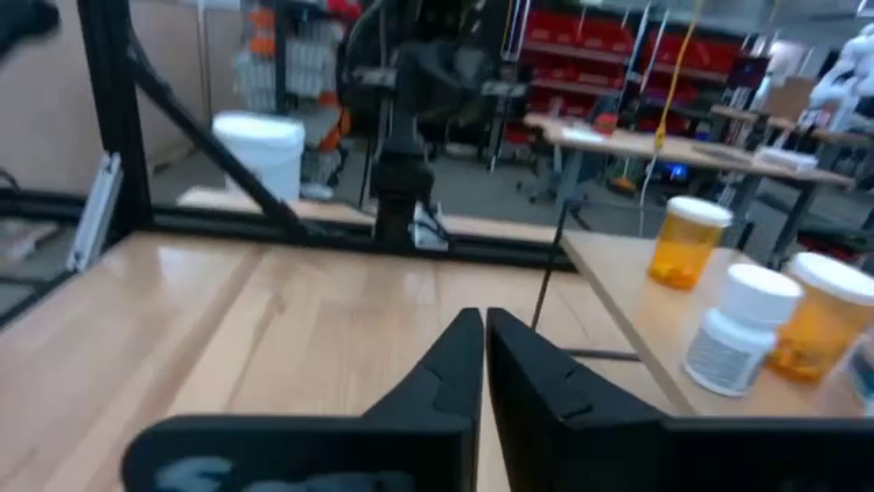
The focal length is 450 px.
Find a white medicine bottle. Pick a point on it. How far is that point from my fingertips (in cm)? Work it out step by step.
Where the fingertips would meet: at (482, 324), depth ≈ 10.9 cm
White medicine bottle: at (732, 346), depth ≈ 23.5 cm
Ahead = object depth − fingertip depth = 23.5 − 10.9 = 12.6 cm
Right of the fingertips ≈ 14.6 cm
Down from the fingertips ≈ 3.4 cm
Total distance = √(ahead² + right² + down²) = √(12.6² + 14.6² + 3.4²) = 19.6 cm
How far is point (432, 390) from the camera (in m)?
0.065
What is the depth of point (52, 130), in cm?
196.4
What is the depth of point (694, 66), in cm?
415.0
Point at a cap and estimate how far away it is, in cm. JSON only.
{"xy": [699, 211], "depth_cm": 34.3}
